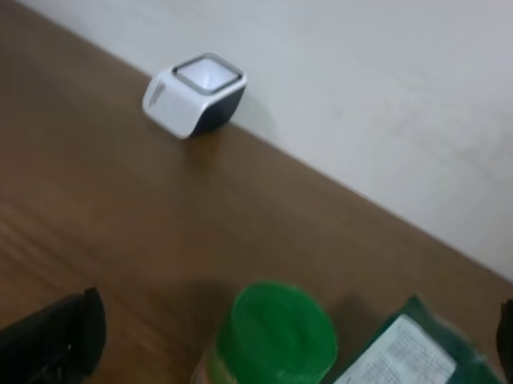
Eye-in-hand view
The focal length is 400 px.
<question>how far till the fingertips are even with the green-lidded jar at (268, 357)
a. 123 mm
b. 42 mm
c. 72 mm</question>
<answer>c</answer>
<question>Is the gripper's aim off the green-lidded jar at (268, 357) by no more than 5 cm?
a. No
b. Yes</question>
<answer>a</answer>
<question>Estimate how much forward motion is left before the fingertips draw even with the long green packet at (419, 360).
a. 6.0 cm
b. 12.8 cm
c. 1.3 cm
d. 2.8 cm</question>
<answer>b</answer>
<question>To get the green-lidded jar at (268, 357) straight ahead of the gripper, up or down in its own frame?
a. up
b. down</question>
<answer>b</answer>
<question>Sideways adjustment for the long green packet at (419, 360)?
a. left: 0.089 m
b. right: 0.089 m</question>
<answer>b</answer>
